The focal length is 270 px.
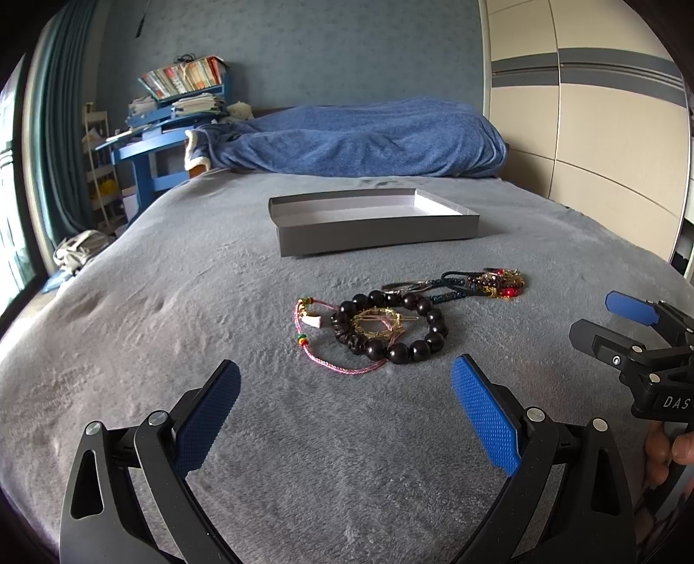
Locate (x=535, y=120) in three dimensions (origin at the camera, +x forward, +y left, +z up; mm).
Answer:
(1128, -1197, 1057)

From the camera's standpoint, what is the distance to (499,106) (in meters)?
1.435

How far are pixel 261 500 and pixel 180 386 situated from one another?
0.305 ft

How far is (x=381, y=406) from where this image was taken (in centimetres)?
13.8

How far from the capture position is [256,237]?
0.362 m

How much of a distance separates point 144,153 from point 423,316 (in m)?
1.783

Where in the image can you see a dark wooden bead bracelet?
[411, 346]

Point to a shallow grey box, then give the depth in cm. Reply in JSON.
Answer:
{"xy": [378, 230], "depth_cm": 31.2}

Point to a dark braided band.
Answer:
[450,290]

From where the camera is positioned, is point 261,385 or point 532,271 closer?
point 261,385

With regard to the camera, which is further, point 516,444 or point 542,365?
point 542,365

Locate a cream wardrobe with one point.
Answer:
[607,130]

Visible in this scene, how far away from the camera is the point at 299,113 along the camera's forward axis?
109.9 cm

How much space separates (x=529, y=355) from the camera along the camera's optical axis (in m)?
0.161

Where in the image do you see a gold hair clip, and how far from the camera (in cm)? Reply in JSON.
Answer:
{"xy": [378, 323], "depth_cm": 20.1}

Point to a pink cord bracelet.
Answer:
(327,365)

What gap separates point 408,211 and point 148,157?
77.28 inches

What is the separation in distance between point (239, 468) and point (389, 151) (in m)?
1.086

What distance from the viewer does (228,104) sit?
1.306 m

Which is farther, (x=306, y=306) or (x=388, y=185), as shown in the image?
(x=388, y=185)

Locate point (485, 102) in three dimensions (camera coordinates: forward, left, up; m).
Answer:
(1.544, -1.098, 1.468)

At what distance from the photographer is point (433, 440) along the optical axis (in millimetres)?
116

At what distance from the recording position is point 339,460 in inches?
4.31
